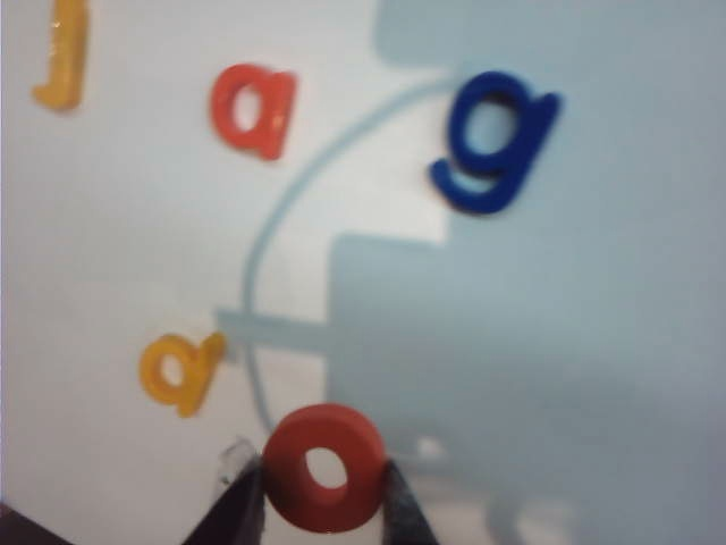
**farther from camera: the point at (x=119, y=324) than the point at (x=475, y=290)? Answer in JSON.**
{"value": true}

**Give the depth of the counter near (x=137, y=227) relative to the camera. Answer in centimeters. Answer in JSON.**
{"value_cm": 15.8}

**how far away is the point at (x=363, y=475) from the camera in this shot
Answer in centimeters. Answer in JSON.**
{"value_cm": 10.1}

